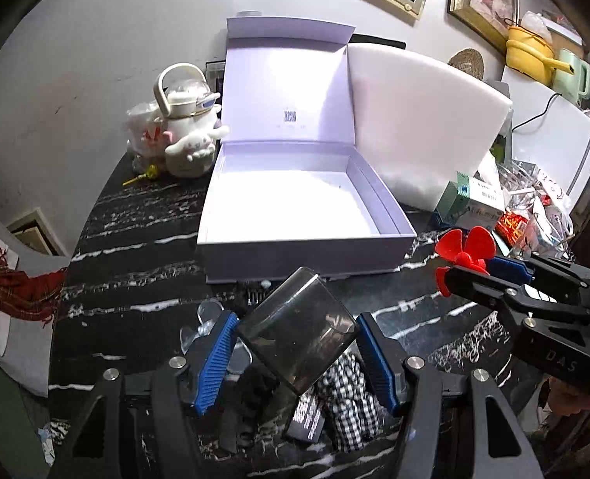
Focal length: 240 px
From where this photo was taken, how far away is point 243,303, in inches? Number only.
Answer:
7.9
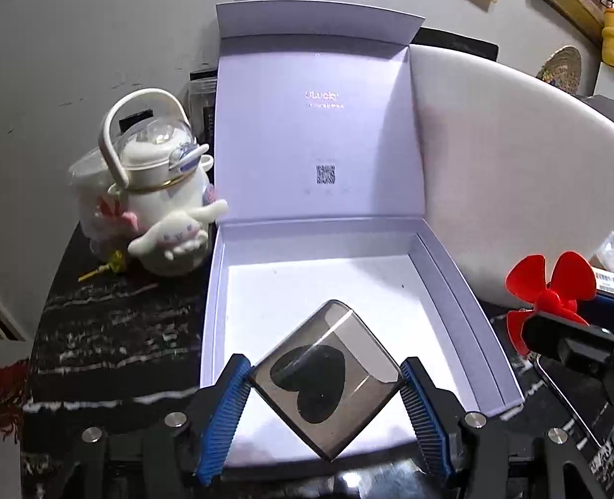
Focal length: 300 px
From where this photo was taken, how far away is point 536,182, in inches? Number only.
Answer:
8.5
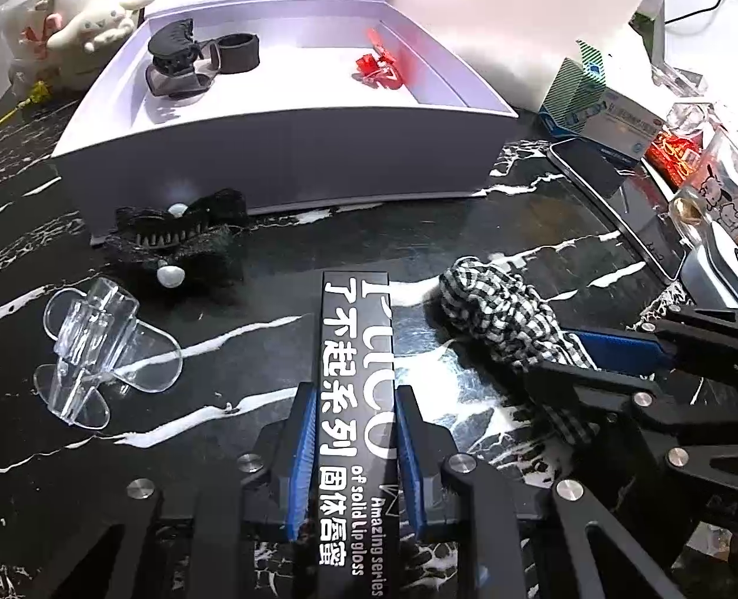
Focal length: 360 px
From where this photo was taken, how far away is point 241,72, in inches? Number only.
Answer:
9.5
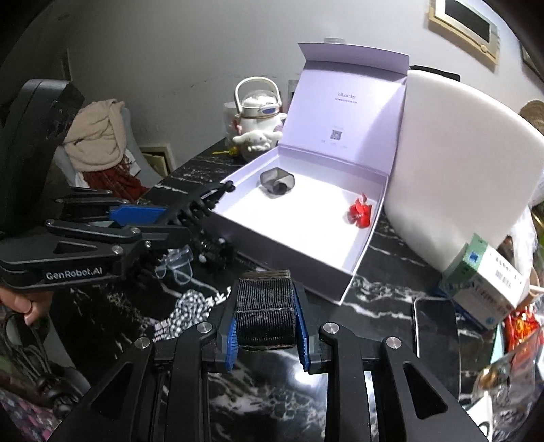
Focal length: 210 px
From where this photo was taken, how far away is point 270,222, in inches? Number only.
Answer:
12.4
